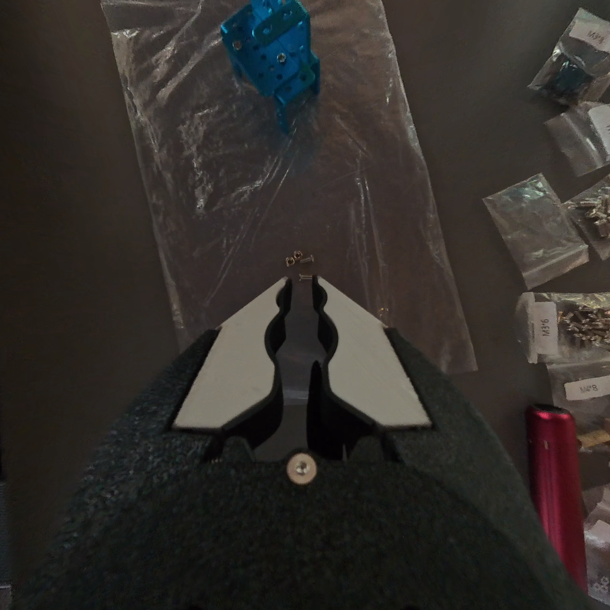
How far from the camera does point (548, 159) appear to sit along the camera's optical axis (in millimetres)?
155

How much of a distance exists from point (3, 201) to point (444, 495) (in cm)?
27.8

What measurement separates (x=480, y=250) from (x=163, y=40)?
0.245 metres

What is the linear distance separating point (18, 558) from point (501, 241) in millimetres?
356

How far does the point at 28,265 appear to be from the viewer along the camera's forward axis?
16.8 cm

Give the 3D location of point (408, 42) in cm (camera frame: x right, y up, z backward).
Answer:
(6.6, 16.6, -16.2)

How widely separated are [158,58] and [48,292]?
0.557ft

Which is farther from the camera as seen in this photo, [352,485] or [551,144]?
[551,144]

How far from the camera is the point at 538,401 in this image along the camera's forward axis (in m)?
0.149

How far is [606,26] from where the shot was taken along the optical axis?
0.497 ft

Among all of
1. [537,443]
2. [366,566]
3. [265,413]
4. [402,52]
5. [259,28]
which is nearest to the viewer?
[366,566]

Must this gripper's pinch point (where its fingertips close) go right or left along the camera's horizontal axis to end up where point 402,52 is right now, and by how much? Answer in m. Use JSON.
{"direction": "right", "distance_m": 0.062}

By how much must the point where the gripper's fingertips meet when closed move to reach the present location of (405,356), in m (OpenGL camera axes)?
(0.033, -0.032, 0.069)

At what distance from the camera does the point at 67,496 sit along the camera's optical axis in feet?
0.524

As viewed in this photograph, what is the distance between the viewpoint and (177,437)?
61mm

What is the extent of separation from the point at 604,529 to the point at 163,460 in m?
0.227

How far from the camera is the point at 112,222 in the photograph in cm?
16.7

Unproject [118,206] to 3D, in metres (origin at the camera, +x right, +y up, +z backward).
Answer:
(-0.121, 0.065, -0.167)

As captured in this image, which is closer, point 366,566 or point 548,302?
point 366,566

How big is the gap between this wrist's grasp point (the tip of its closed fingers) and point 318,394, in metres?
0.070

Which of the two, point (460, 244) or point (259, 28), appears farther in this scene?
point (460, 244)

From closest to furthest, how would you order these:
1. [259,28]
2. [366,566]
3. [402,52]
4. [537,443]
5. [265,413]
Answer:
[366,566] → [265,413] → [259,28] → [537,443] → [402,52]

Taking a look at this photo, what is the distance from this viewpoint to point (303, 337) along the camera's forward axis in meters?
0.158

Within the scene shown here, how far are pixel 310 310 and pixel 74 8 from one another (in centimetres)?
26.0

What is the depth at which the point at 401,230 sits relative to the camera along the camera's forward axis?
0.157m

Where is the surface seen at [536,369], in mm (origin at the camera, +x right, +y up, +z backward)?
(135, -38, -150)

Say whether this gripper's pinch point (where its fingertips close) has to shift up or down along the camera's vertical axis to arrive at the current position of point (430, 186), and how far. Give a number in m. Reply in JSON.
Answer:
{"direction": "up", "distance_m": 0.058}
